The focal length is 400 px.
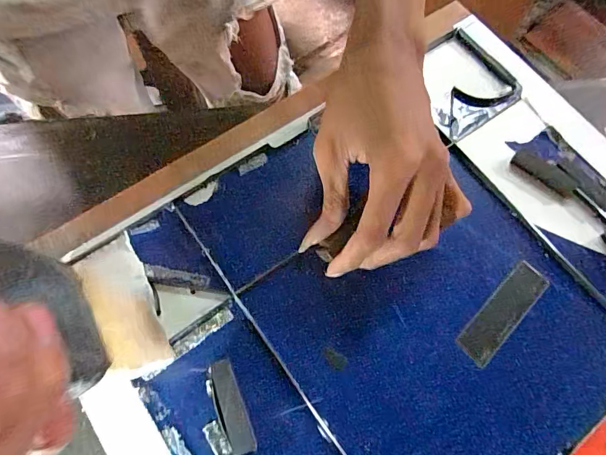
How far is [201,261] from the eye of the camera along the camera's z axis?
268mm

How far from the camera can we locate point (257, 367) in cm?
24.8

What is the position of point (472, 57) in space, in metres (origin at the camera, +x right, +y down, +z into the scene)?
(0.144, -0.145, 0.337)

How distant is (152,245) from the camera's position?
10.70 inches

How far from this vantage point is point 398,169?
20.7 cm

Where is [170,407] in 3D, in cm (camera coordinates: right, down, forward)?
(-7.9, 10.8, 23.7)

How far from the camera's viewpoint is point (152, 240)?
0.27 m

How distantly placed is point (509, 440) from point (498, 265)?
0.366 feet

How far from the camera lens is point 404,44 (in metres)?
0.24

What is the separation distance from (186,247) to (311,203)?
93mm

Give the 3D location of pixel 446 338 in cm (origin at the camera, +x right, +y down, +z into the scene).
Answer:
(9.9, 7.6, 26.8)

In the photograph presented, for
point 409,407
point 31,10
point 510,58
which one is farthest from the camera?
point 31,10

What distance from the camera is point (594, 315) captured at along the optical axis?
0.26m

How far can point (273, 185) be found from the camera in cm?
29.5

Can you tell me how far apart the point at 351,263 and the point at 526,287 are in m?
0.13

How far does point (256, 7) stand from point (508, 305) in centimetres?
48.8

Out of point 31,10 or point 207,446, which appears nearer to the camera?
point 207,446

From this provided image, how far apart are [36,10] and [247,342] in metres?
0.39

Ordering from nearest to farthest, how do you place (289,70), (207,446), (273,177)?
1. (207,446)
2. (273,177)
3. (289,70)

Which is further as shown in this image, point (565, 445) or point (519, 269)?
point (519, 269)

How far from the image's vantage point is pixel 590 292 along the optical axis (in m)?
0.26

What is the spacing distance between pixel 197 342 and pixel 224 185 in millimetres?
111
